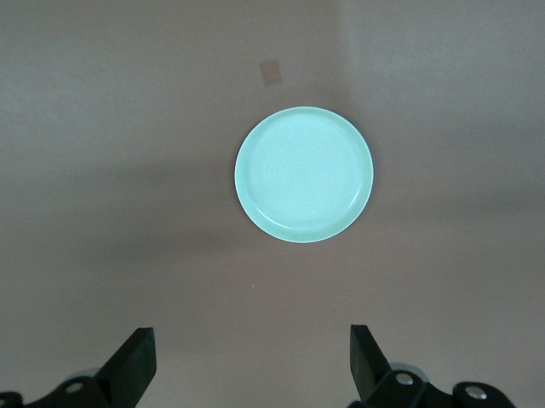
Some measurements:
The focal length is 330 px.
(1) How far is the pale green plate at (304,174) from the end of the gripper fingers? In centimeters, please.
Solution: 31.3 centimeters
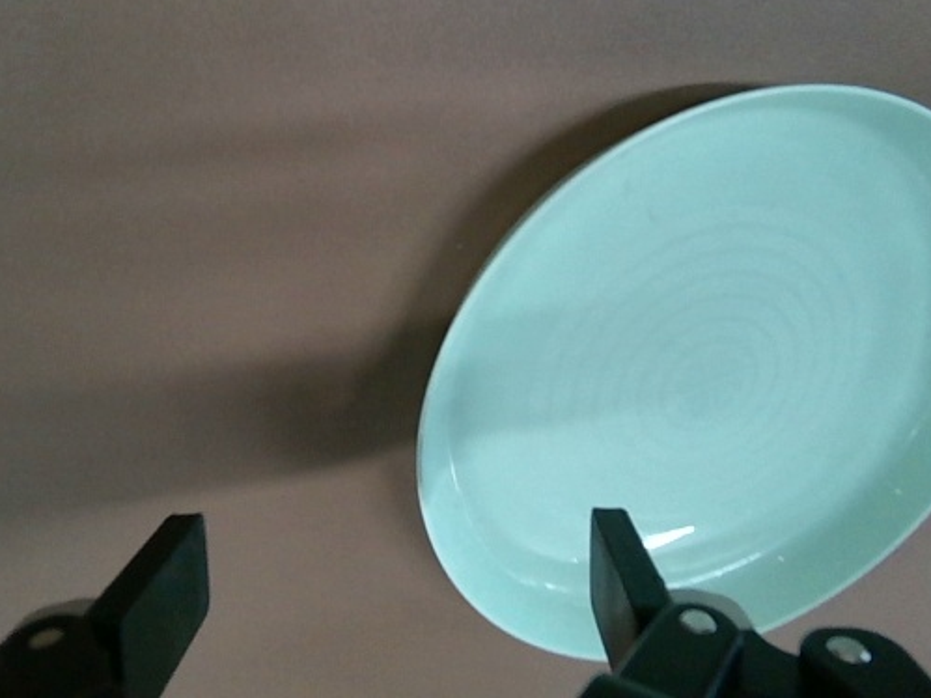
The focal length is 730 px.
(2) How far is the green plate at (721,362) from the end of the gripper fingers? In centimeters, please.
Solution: 11.1 centimeters
